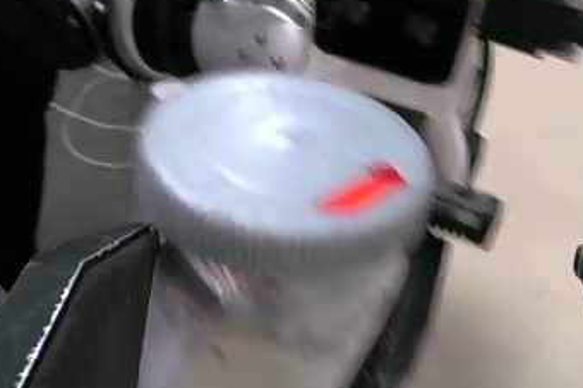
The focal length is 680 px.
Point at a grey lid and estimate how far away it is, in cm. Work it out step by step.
Position in the image: (249, 155)
Edge pixels: (139, 164), (433, 184)
Size in pixels = √((433 - 139)² + (184 - 164)²) = 295 px
Real size ≈ 4.8 cm
Distance = focal length · real size / size in pixels = 680 · 4.8 / 295 = 11.1 cm
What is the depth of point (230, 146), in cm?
11.0
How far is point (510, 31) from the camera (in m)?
0.180
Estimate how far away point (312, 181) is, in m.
0.106
